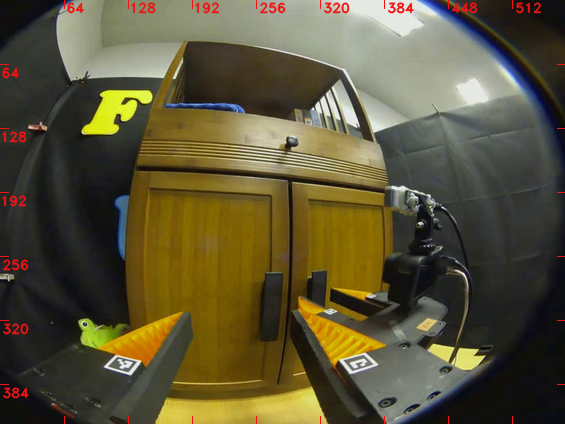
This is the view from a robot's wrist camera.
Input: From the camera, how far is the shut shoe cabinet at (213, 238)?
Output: 0.336 meters.
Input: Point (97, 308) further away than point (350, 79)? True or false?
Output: False.
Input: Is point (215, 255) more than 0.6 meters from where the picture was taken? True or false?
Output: False.
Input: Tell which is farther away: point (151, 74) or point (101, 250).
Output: Point (151, 74).
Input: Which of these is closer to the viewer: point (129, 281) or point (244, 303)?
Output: Point (129, 281).
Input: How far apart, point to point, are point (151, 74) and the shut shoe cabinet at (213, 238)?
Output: 1.184 meters.
